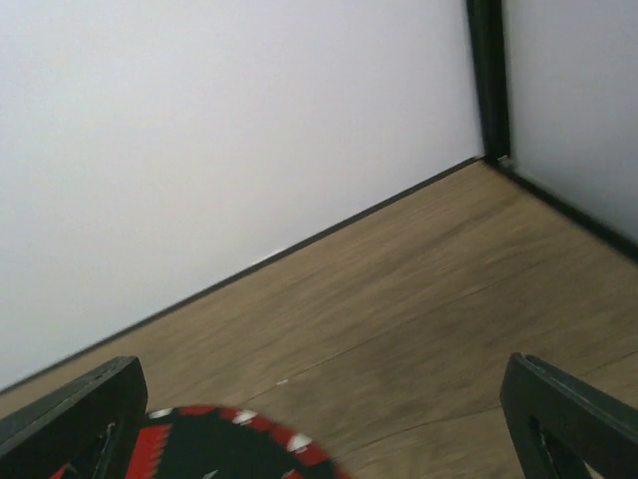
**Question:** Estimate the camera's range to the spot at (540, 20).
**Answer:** Close to 34.9 centimetres.

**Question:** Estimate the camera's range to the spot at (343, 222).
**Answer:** Close to 51.6 centimetres.

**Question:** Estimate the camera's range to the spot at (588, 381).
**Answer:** Close to 25.5 centimetres.

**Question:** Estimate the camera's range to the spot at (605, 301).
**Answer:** Close to 29.0 centimetres.

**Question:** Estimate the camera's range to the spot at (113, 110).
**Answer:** Close to 37.0 centimetres.

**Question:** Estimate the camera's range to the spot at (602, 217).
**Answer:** Close to 38.7 centimetres.

